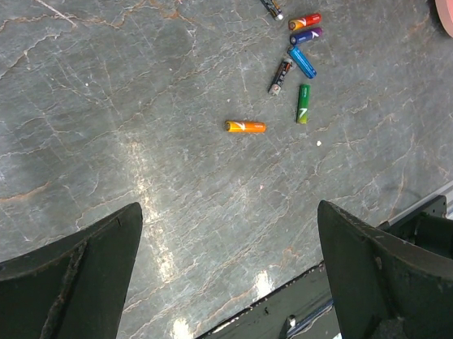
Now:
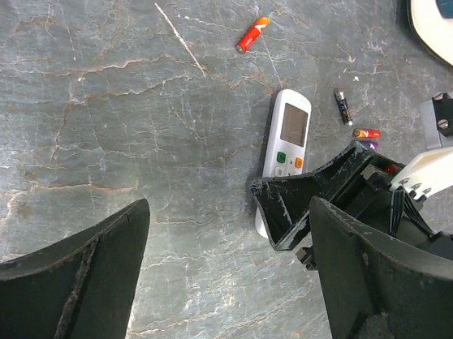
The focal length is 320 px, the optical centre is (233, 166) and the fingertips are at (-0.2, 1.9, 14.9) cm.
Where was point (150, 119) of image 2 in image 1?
[31, 103]
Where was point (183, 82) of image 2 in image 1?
[51, 43]
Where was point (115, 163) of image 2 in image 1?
[13, 166]
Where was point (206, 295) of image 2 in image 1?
[179, 252]
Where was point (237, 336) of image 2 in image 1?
[226, 274]
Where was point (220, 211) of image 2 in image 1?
[160, 169]
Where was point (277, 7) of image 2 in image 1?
out of view
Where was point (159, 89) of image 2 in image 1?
[24, 64]
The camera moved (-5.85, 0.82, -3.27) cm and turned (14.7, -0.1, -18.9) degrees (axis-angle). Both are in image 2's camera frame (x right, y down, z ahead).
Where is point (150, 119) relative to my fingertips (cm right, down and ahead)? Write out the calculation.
Match in image 1: (31, 103)
Lens distortion: small
Corrected for the turn = (31, 103) rotated by (-14.7, 0.1, 18.9) degrees = (57, 125)
Parallax in x = 57 - 150 = -93 px
Pixels from centre = 57 - 233 = -176 px
Depth = (focal length × move right - pixels from centre × move ahead) / parallax = (320 × (-5.85) - (-176) × (-3.27)) / (-93) = (-1872 - 575.52) / (-93) = -2447.52 / (-93) = 26.3 cm
Right of the camera = (x - centre x) × depth / focal length = (150 - 233) × 26.3 / 320 = -6.8 cm
Down from the camera = (y - centre y) × depth / focal length = (119 - 166) × 26.3 / 320 = -3.9 cm
From the fingertips = (right, down, depth) - fingertips = (-6.8, -3.9, 26.3) - (-0.2, 1.9, 14.9) = (-6.6, -5.8, 11.4) cm
Would closing now pinch that exact spot? no
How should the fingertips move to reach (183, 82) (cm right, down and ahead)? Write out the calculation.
Match in image 1: (51, 43)
Lens distortion: small
Corrected for the turn = (51, 43) rotated by (-14.7, 0.1, 18.9) degrees = (99, 82)
Parallax in x = 99 - 183 = -84 px
Pixels from centre = 99 - 233 = -134 px
Depth = (focal length × move right - pixels from centre × move ahead) / parallax = (320 × (-5.85) - (-134) × (-3.27)) / (-84) = (-1872 - 438.18) / (-84) = -2310.18 / (-84) = 27.5 cm
Right of the camera = (x - centre x) × depth / focal length = (183 - 233) × 27.5 / 320 = -4.3 cm
Down from the camera = (y - centre y) × depth / focal length = (82 - 166) × 27.5 / 320 = -7.2 cm
From the fingertips = (right, down, depth) - fingertips = (-4.3, -7.2, 27.5) - (-0.2, 1.9, 14.9) = (-4.1, -9.1, 12.6) cm
Would closing now pinch that exact spot? no
